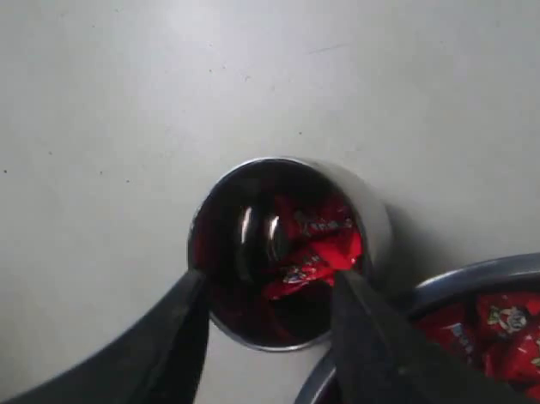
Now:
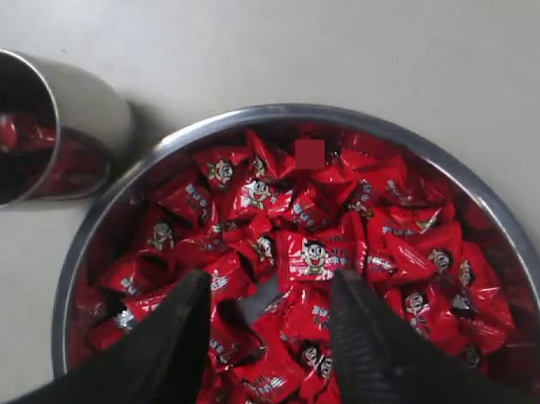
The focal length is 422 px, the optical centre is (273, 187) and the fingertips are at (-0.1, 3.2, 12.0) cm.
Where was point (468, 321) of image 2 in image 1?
out of view
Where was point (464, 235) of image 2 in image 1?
out of view
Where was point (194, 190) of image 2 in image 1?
[462, 333]
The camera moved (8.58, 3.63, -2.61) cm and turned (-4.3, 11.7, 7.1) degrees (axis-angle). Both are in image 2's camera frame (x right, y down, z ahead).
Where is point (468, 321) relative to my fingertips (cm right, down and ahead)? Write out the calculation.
Same point in image 1: out of view, so can't triangulate
Depth by eye ≈ 20.3 cm
Right of the camera ≈ 9.3 cm
Down from the camera ≈ 6.3 cm
From the fingertips = (right, down, depth) - fingertips = (9.3, 6.3, 20.3) - (-0.1, 3.2, 12.0) = (9.4, 3.1, 8.3) cm
Would the fingertips close on that exact spot? no
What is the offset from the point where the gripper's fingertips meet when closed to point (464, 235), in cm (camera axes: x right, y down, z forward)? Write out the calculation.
Same point in image 1: out of view, so can't triangulate
Depth by eye ≈ 20.1 cm
Right of the camera = (x - centre x) × depth / focal length = (464 - 273) × 20.1 / 422 = 9.1 cm
Down from the camera = (y - centre y) × depth / focal length = (235 - 187) × 20.1 / 422 = 2.3 cm
From the fingertips = (right, down, depth) - fingertips = (9.1, 2.3, 20.1) - (-0.1, 3.2, 12.0) = (9.2, -0.9, 8.1) cm
Would the fingertips close on that exact spot? no
